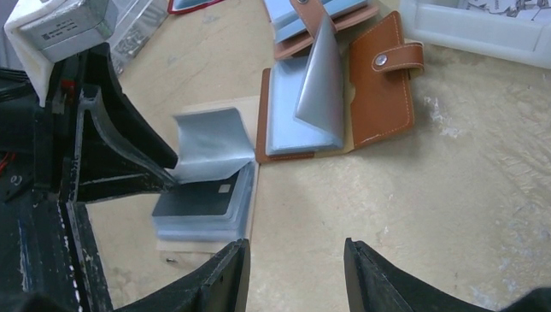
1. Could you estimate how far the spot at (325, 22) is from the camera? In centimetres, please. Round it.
30 centimetres from the camera.
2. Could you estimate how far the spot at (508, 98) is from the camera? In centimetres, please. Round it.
28 centimetres from the camera.
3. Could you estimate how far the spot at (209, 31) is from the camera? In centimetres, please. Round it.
47 centimetres from the camera.
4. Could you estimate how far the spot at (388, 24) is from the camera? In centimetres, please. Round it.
30 centimetres from the camera.
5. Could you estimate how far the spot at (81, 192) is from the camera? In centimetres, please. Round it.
29 centimetres from the camera.
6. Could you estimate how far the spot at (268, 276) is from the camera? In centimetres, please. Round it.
31 centimetres from the camera.
